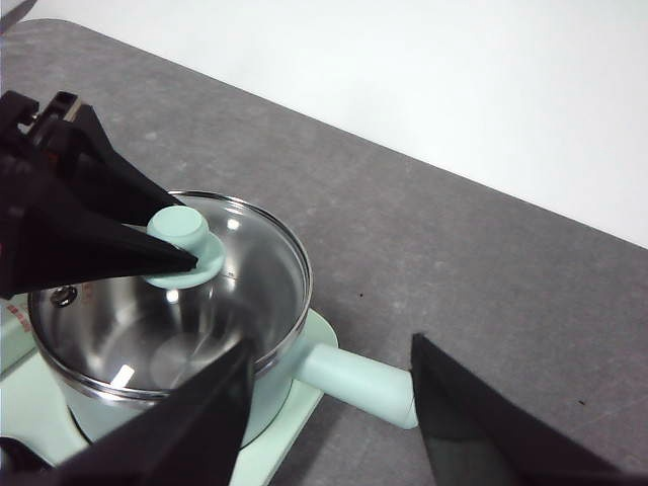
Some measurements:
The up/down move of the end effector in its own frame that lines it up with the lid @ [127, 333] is 8.5 cm down.
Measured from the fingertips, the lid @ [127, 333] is 20.9 cm away.
